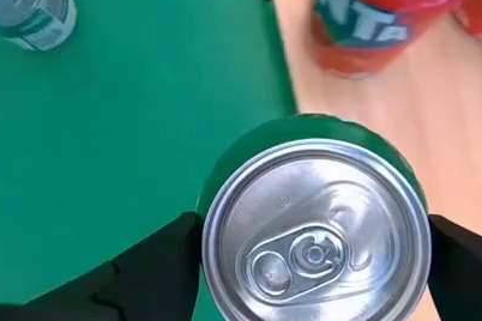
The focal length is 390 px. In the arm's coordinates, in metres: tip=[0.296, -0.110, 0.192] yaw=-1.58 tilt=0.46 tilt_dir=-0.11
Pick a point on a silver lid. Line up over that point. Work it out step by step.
Silver lid: pixel (314, 250)
Going straight down, the gripper lands at: (316, 231)
Offset right in the picture ≈ -0.002 m
Offset up in the picture ≈ -0.003 m
Picture right, in the arm's axes = (cos(yaw), sin(yaw)) = (cos(-1.58), sin(-1.58)) = (-0.009, -1.000)
Picture up, in the arm's axes = (-sin(yaw), cos(yaw)) = (1.000, -0.009)
Move = offset right × picture right + offset up × picture up = -0.002 × (-0.009, -1.000) + (-0.003) × (1.000, -0.009) = (-0.003, 0.002) m
New position = tip + move = (0.296, -0.110) + (-0.003, 0.002) = (0.293, -0.108) m
Length of the move = √((-0.003)² + 0.002²) = 0.004 m
Lined up to begin with (within 0.02 m)? 0.004 < 0.02, so yes
